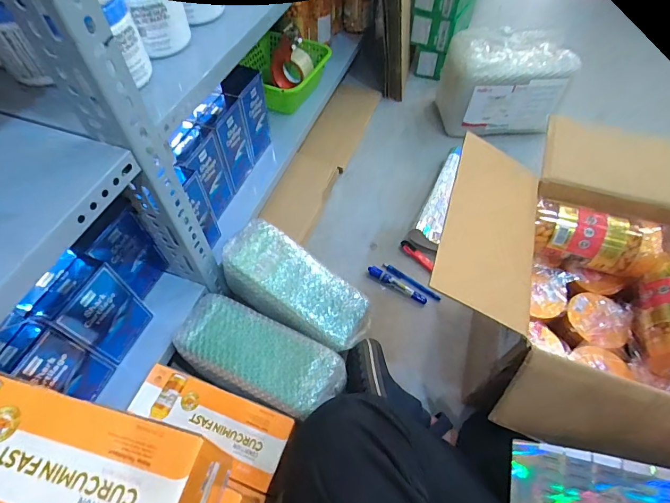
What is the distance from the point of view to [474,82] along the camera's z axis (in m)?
0.904

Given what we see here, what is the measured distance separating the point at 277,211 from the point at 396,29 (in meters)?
0.624

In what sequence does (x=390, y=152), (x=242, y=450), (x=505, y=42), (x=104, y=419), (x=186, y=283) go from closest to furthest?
(x=104, y=419), (x=242, y=450), (x=186, y=283), (x=505, y=42), (x=390, y=152)

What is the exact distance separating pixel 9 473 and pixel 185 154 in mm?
462

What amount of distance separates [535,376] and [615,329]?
19.8 centimetres

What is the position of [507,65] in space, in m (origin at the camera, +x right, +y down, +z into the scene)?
(0.412, -0.444, 0.903)

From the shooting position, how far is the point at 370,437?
15.75 inches

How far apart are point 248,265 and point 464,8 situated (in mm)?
1016

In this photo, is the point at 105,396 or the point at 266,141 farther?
the point at 266,141

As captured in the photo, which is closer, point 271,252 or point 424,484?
point 424,484

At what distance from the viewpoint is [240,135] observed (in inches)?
28.40

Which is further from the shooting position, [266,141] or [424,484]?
[266,141]

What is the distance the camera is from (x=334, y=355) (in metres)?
0.564

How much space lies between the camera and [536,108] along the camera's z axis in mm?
968

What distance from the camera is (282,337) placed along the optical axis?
58.1 centimetres

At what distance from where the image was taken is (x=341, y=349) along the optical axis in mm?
595

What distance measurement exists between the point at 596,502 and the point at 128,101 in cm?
65.5

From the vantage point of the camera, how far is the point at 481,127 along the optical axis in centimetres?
102.6

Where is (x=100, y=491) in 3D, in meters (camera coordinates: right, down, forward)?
(-0.163, 0.166, 0.262)

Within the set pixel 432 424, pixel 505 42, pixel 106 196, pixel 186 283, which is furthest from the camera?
pixel 505 42

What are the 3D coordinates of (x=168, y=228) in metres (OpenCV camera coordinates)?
(-0.236, -0.033, 0.533)

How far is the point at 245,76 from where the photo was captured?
72.6 cm

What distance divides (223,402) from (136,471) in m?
0.280
